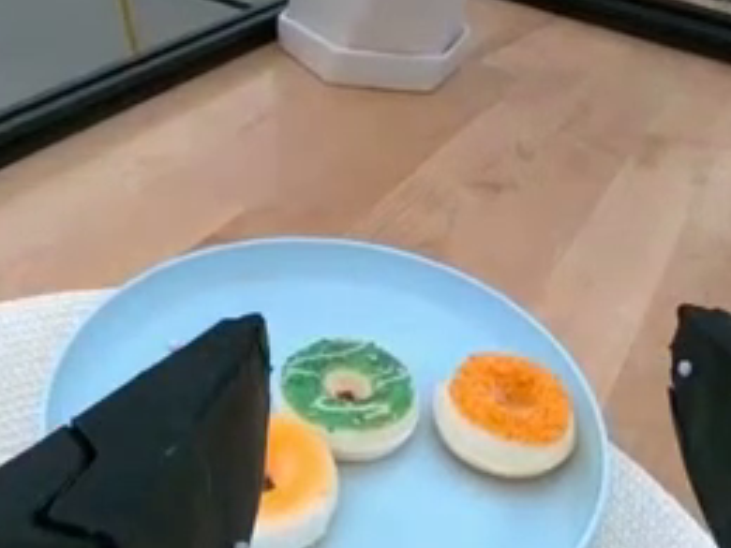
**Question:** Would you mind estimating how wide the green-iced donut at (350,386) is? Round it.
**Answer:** About 5cm.

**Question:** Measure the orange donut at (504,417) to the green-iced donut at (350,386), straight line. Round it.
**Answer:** About 5cm.

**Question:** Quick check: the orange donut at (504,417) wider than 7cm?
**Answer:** No.

